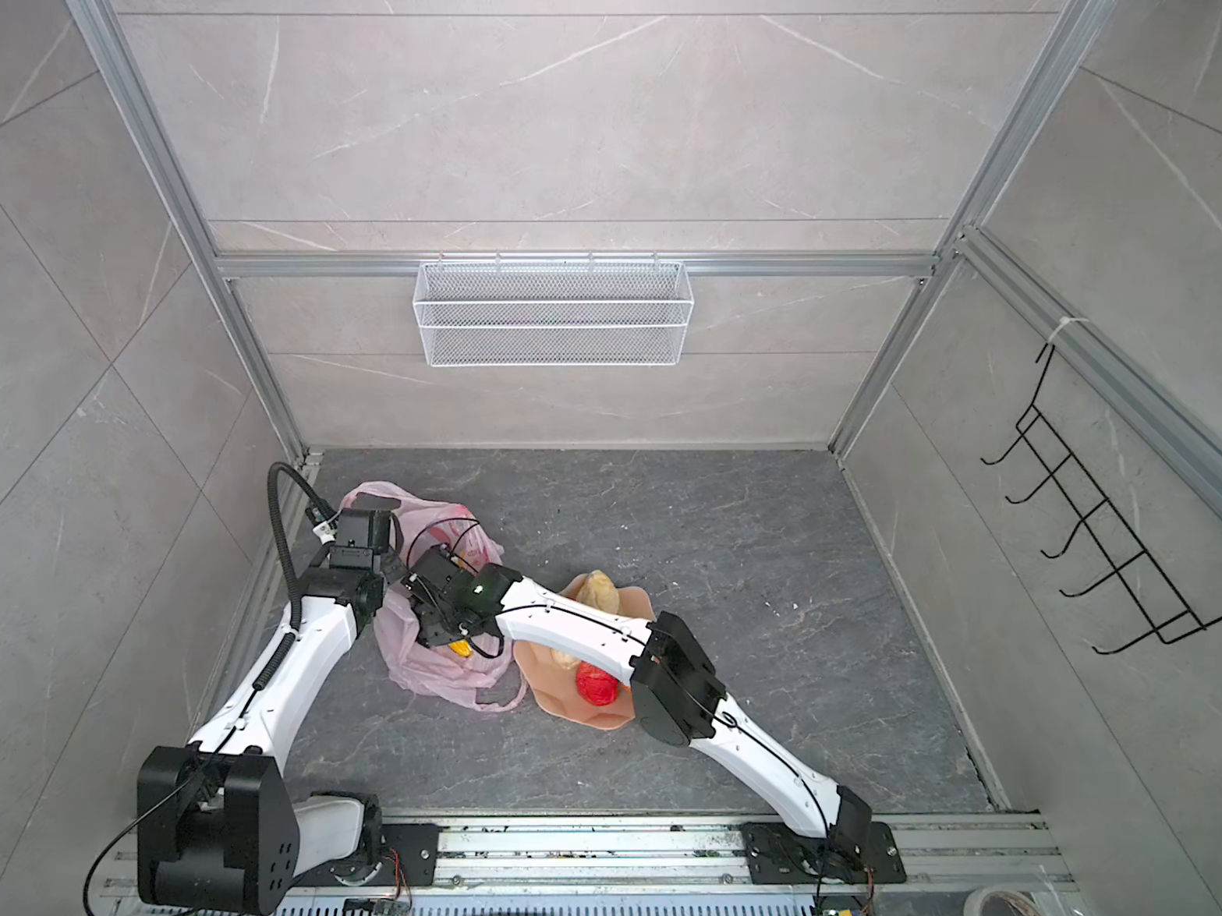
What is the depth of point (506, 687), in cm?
89.4
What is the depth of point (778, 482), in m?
1.182
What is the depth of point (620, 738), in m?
0.848
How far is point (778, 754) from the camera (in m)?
0.645
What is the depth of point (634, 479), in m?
1.185
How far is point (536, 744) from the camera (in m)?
0.845
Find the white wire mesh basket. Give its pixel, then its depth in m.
(465, 321), 1.023 m
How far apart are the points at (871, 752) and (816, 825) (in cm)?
27.0
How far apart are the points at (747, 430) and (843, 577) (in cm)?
37.4
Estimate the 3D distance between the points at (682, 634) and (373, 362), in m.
0.792
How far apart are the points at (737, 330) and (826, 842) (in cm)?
81.2
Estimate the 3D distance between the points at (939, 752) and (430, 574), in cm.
78.7
